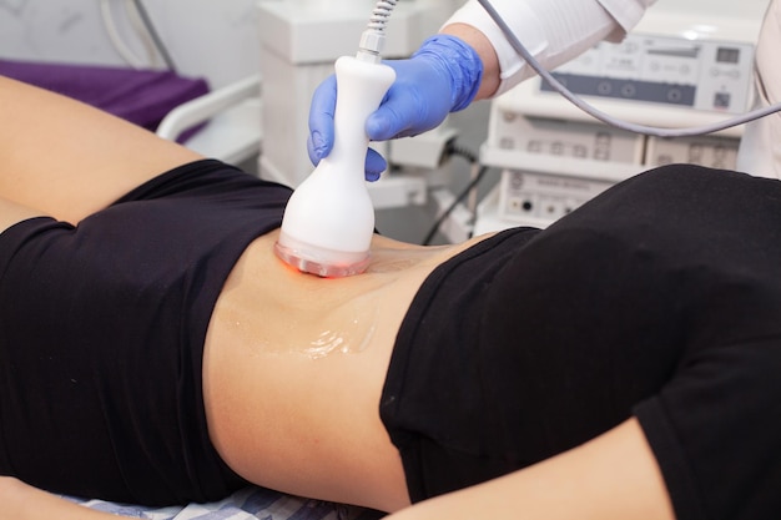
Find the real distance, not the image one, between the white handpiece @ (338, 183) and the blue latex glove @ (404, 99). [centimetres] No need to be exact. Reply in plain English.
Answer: The vector from the white handpiece @ (338, 183) to the blue latex glove @ (404, 99) has a length of 11cm.
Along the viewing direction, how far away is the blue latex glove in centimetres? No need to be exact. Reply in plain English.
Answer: The z-distance from the camera to the blue latex glove is 138cm.
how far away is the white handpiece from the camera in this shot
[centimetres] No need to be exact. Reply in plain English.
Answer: The estimated depth of the white handpiece from the camera is 133cm.
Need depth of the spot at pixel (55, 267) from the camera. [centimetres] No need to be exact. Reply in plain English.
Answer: The spot at pixel (55, 267) lies at roughly 138cm from the camera.
